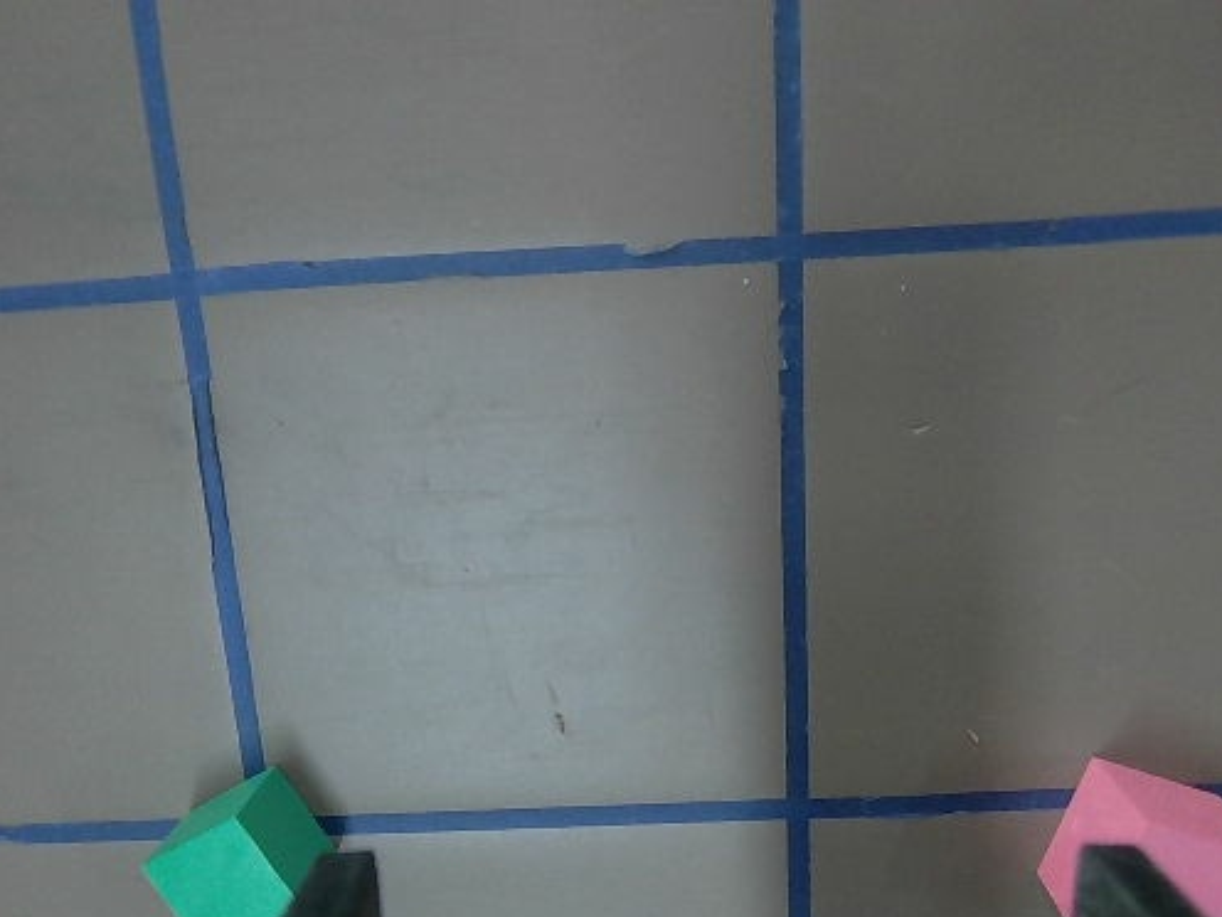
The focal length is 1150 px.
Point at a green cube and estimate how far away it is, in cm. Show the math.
Position in the image: (232, 854)
Opposite edges: (171, 909), (315, 813)
Span in the image = √((315 - 171)² + (909 - 813)²) = 173 px
True span ≈ 6.9 cm
Depth = focal length × true span / span in the image = 1150 × 6.9 / 173 = 45.9 cm
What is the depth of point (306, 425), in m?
0.470
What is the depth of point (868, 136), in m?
0.434
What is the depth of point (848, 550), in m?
0.476
